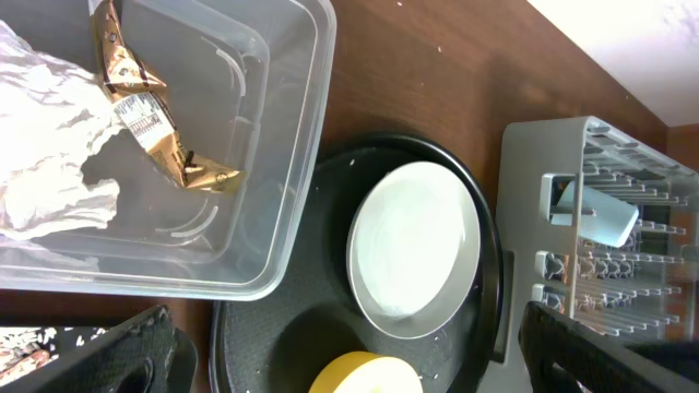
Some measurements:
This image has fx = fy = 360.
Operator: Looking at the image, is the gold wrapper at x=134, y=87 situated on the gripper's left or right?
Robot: Left.
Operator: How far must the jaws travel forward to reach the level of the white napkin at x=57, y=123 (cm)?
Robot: 12.8 cm.
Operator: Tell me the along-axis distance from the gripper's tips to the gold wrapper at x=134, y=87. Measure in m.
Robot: 0.152 m.
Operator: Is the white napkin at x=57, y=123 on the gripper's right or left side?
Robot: Left.
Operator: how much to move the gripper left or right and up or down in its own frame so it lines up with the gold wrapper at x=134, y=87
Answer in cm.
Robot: 13.2 cm left, then 3.8 cm up.
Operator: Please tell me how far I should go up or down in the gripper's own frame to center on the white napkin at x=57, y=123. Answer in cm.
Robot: 2.2 cm up.
